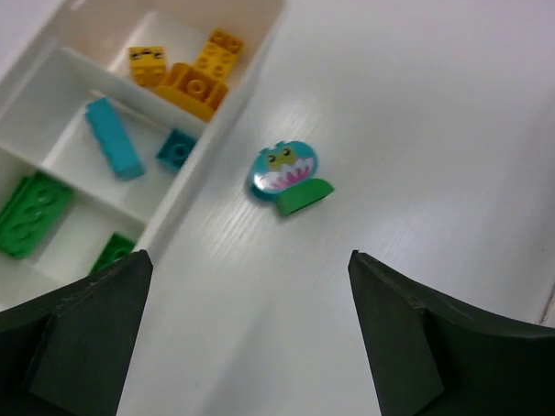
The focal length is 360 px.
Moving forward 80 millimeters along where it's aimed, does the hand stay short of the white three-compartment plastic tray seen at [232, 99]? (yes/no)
Yes

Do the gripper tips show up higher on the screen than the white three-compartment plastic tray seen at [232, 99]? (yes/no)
No

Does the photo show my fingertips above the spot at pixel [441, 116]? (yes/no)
No

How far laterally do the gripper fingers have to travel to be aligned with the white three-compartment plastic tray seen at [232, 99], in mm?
15 millimeters left

